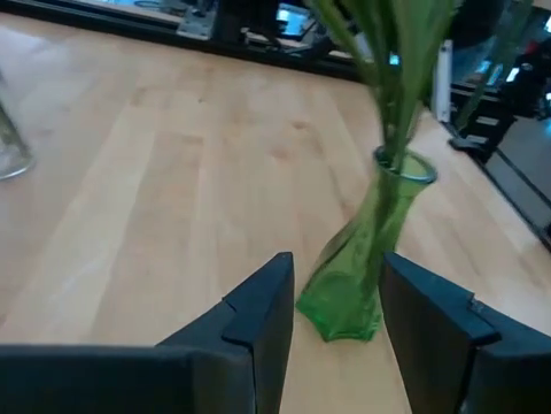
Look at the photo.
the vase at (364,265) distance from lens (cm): 24.4
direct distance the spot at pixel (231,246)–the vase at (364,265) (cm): 11.1
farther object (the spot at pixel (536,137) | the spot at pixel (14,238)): spot at pixel (536,137)
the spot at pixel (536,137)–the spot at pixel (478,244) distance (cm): 361.7
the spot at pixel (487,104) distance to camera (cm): 78.0
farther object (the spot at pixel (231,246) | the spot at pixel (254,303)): spot at pixel (231,246)
